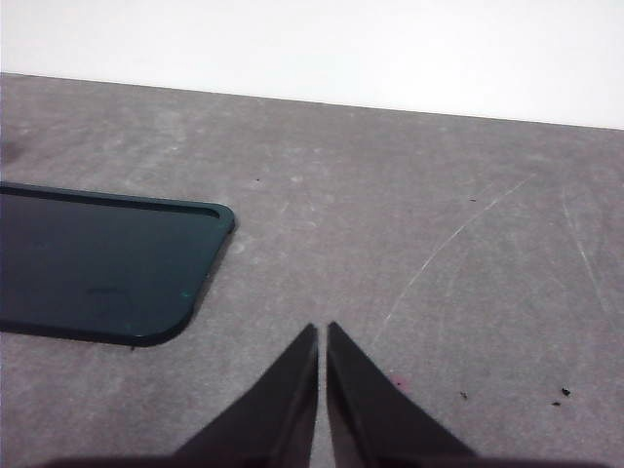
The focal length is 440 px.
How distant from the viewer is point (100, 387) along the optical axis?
0.240 m

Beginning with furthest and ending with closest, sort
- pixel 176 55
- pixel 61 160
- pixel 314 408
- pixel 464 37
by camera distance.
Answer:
pixel 176 55 > pixel 464 37 > pixel 61 160 > pixel 314 408

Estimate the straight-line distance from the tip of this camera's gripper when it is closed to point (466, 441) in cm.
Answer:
15.1

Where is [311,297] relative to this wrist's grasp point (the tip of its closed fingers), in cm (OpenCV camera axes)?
(-0.7, 1.7, 18.9)

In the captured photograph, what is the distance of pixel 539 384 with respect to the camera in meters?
0.262

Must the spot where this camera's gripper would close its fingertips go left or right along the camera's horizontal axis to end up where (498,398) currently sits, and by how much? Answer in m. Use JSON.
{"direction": "right", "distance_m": 0.101}

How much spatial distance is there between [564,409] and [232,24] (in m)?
0.617

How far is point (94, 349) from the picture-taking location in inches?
10.25

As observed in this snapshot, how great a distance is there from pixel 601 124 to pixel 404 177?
0.391m

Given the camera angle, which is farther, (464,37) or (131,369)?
(464,37)

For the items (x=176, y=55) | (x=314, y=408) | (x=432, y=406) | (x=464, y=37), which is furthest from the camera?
(x=176, y=55)

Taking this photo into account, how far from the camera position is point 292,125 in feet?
1.975

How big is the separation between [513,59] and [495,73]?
0.092 feet

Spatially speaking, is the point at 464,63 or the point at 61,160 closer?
the point at 61,160

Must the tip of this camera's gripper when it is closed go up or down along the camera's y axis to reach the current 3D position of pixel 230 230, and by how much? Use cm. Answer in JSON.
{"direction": "up", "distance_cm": 3.1}

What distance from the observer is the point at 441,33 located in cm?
62.2

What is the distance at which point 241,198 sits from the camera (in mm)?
425

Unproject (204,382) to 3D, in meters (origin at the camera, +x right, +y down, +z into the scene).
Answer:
(-0.065, 0.084, 0.247)

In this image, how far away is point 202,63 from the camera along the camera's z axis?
2.196 feet

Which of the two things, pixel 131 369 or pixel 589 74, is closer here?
pixel 131 369

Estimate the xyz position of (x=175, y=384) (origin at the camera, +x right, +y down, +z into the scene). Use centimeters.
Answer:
(-7.9, 8.4, 24.4)

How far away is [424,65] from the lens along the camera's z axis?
2.119 ft

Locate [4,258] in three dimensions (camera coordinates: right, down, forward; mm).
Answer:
(-228, 19, 319)

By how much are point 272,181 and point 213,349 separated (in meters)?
0.228

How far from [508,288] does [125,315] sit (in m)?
0.274

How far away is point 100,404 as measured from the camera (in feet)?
0.758

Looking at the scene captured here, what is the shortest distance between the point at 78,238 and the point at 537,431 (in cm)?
34.1
